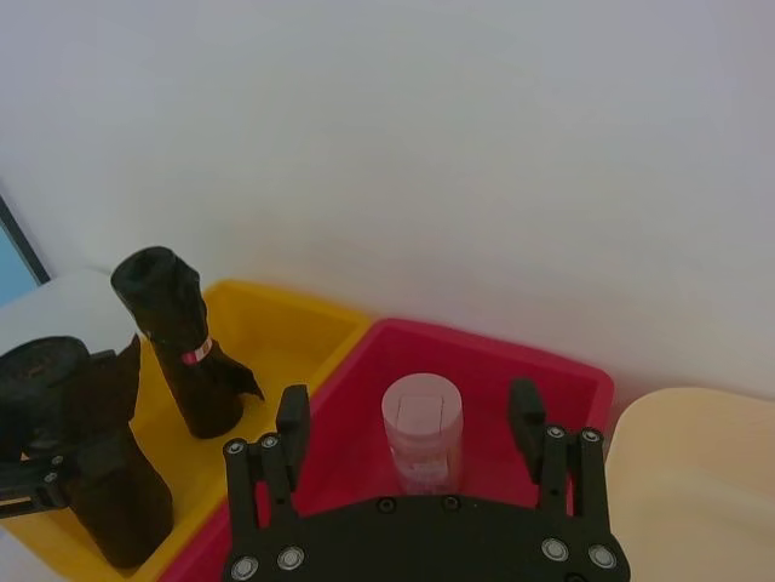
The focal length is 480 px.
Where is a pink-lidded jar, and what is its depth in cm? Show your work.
Location: (420, 403)
Edge pixels: (387, 437), (461, 431)
Size in the image = sqrt((461 - 387)**2 + (437 - 431)**2) = 74 px
Actual size ~ 4.5 cm
Distance from the camera = focal length * actual size / size in the image = 480 * 4.5 / 74 = 29.2 cm
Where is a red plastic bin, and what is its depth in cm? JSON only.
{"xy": [348, 466], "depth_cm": 35.3}
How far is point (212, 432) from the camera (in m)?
0.383
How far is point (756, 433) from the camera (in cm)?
28.1
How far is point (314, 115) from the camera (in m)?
0.344
